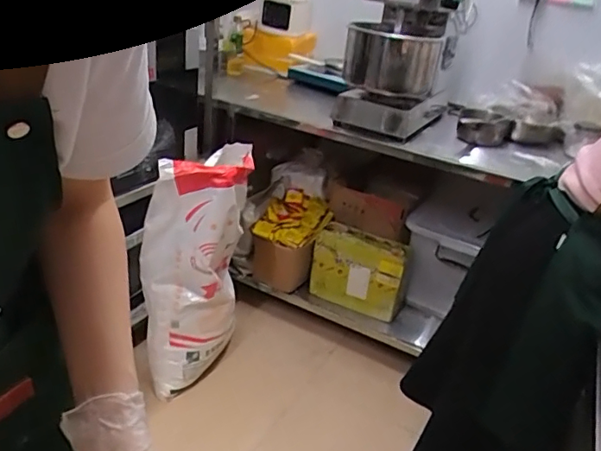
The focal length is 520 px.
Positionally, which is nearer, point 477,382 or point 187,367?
point 477,382

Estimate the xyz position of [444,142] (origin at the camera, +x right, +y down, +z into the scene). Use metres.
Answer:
(0.465, -0.270, 1.674)

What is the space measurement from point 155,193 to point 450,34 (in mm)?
1056

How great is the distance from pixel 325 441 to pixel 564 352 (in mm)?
1079

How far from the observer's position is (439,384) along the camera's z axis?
1195 millimetres

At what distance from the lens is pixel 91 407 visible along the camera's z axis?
427mm

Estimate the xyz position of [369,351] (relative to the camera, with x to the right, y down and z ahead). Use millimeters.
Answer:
(240, 439, 1807)

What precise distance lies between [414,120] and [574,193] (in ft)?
3.74

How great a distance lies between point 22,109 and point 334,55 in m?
1.91

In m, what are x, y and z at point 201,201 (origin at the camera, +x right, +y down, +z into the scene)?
(-0.265, -0.064, 1.385)

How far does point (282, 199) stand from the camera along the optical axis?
2.00 meters

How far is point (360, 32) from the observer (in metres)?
1.45

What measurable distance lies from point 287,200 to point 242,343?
0.57 m

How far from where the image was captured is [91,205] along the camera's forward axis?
1.544 ft

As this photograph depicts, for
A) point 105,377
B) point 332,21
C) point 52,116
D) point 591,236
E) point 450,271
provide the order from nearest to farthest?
point 52,116 < point 105,377 < point 591,236 < point 450,271 < point 332,21

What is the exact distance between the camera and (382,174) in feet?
6.86

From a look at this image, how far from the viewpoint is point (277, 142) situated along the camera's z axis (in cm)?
209.7

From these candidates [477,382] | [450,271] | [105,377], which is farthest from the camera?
[450,271]

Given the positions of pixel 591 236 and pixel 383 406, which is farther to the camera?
pixel 383 406

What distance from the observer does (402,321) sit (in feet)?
6.54

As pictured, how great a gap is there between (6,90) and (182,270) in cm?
121.0

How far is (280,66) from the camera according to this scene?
2030 mm

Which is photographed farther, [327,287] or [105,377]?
[327,287]
